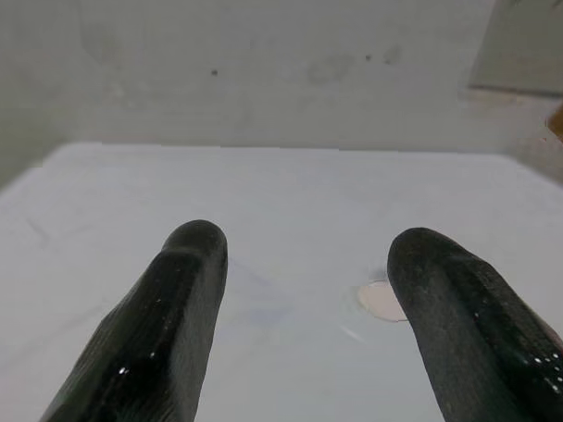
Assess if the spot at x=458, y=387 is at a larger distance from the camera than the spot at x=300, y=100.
no
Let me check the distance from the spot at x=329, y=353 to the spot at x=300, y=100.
0.637 m
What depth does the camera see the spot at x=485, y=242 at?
0.421 m
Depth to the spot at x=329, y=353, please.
0.250 m
